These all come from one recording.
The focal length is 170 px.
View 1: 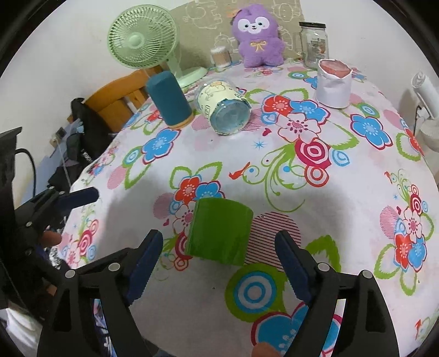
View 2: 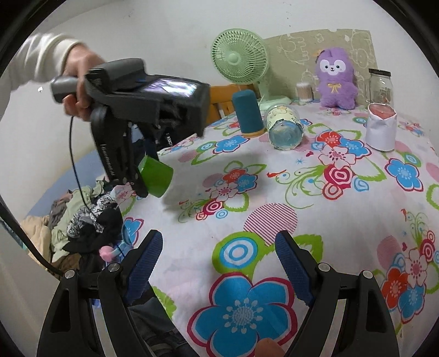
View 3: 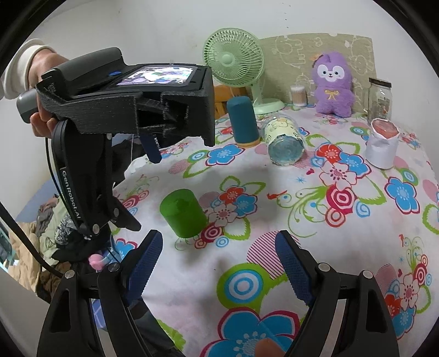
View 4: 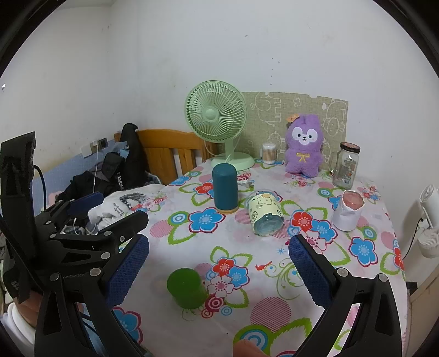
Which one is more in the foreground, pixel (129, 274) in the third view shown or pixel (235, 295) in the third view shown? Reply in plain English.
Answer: Pixel (129, 274) in the third view shown, I think.
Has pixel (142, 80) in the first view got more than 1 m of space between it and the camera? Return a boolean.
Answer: False
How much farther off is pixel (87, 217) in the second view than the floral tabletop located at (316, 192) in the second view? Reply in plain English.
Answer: That's about 0.566 m.
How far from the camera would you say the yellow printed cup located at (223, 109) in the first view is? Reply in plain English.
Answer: 0.203 m, roughly.
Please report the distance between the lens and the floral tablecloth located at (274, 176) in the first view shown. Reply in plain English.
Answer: Estimated at 0.182 m.
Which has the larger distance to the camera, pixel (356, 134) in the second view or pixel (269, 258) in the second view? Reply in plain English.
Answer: Pixel (356, 134) in the second view.
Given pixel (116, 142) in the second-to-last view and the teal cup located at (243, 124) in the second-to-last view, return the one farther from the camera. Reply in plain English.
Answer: Probably pixel (116, 142) in the second-to-last view.
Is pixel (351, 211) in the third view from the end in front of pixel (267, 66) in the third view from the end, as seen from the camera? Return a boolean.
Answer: True
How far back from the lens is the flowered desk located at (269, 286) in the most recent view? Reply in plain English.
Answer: The flowered desk located at (269, 286) in the most recent view sits about 0.224 m away.
